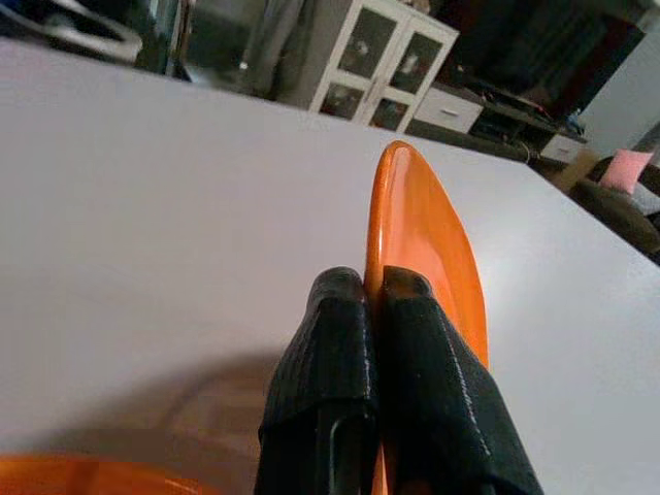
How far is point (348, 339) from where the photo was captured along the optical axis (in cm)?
6.6

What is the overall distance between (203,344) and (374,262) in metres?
0.19

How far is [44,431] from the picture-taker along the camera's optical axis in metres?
0.18

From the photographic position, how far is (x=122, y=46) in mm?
565

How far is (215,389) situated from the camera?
23.3 centimetres

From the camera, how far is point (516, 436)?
0.201 ft

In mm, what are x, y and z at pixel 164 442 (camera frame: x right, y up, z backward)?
(-81, -94, -200)

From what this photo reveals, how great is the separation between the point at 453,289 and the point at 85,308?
0.673 feet

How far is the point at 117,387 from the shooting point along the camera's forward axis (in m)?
0.21

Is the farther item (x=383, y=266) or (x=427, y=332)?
(x=383, y=266)

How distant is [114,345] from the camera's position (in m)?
0.23

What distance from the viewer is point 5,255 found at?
0.778ft

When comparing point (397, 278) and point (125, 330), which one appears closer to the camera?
point (397, 278)

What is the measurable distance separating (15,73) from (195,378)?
361mm

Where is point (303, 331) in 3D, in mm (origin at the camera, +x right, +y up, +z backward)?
(-5, -15, -74)

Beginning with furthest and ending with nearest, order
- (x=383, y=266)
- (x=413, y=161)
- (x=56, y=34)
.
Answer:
(x=56, y=34)
(x=413, y=161)
(x=383, y=266)

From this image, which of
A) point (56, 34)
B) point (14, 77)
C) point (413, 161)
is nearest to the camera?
point (413, 161)

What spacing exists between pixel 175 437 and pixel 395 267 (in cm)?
17.0

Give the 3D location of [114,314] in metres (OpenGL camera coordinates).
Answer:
(-0.126, -0.038, -0.240)

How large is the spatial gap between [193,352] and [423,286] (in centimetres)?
19.4

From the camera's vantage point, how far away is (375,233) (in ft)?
0.31

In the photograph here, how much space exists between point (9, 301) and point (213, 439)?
12.9 centimetres
